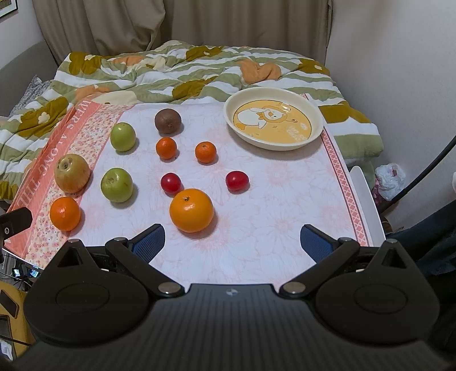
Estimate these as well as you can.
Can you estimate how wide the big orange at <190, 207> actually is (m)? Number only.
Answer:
0.057
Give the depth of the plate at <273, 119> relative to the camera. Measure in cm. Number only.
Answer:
42.9
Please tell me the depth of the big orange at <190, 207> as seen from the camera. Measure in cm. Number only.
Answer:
25.7
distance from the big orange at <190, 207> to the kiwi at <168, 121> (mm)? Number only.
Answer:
203
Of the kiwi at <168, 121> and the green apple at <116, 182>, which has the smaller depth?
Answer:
green apple
